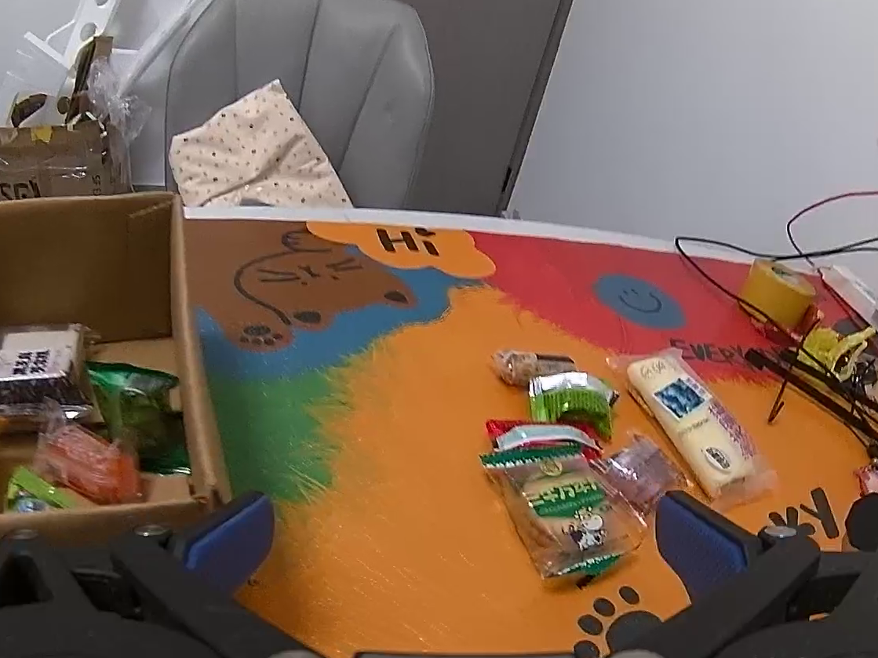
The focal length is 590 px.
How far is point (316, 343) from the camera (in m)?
0.378
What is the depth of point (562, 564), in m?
0.271
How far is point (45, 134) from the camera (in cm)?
124.0
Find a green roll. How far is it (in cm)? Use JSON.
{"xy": [571, 398], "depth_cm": 35.9}
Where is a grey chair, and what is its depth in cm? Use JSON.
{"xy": [316, 84], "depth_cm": 96.2}
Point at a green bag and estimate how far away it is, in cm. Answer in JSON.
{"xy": [140, 405], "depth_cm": 24.6}
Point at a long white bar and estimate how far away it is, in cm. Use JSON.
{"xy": [697, 429], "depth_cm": 36.6}
